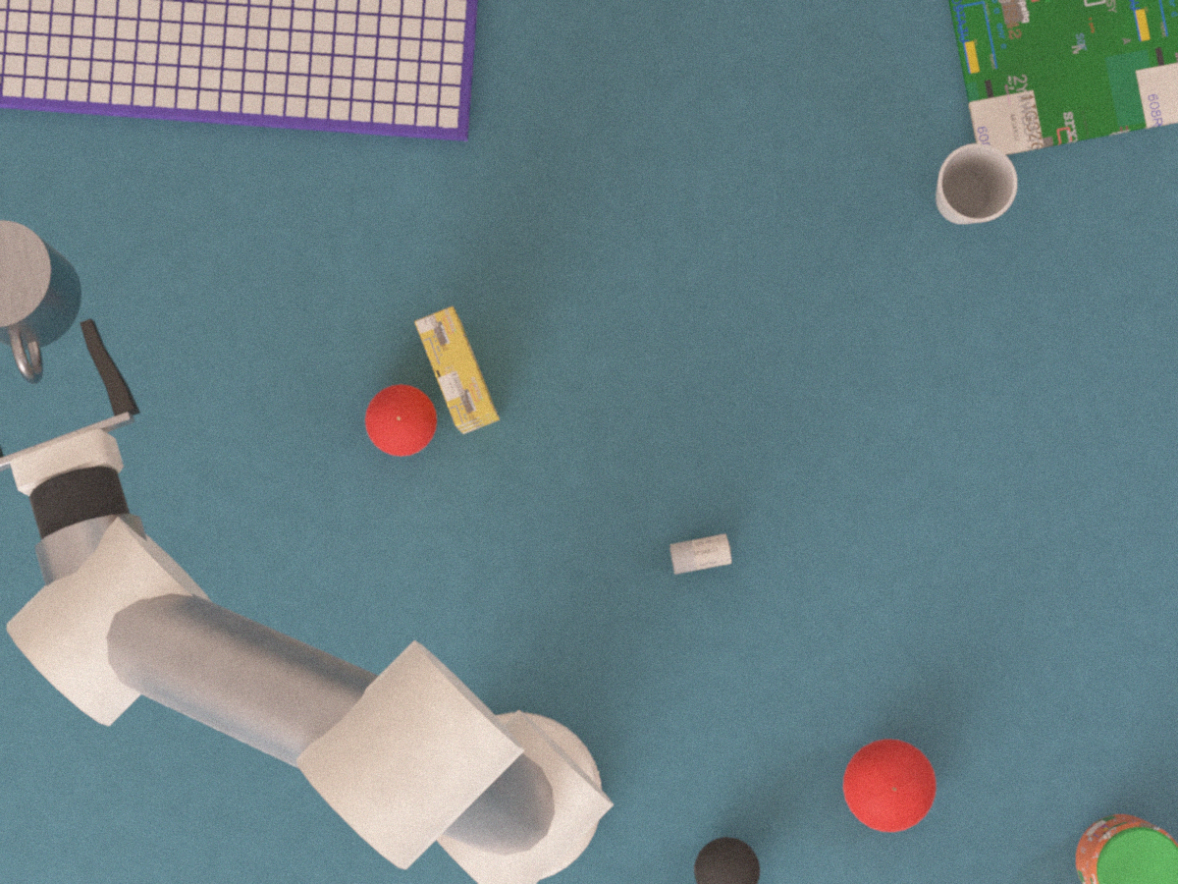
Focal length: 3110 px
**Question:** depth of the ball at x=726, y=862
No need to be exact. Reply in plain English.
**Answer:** Roughly 2.6 m.

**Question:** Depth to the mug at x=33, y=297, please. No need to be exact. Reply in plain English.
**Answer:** Maybe 2.4 m.

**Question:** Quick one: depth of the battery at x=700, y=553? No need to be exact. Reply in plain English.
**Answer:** 2.7 m.

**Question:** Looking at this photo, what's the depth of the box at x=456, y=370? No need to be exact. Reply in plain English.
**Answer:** That's 2.5 m.

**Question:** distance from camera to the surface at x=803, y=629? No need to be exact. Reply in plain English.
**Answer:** I'd say 2.7 m.

